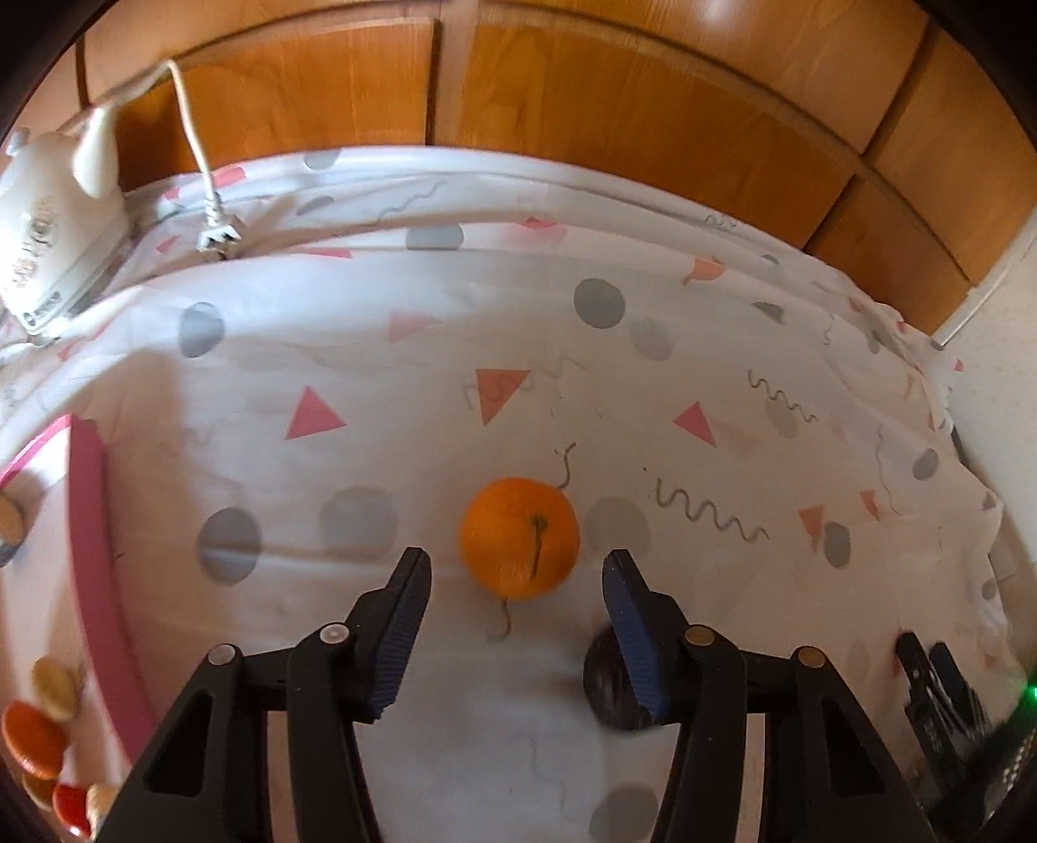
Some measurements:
The distance between the lens and the dark round fruit is 11.1 centimetres.
The distance between the lens and the spotty cloth is 19.2 centimetres.
The distance between the lens and the orange is 11.7 centimetres.
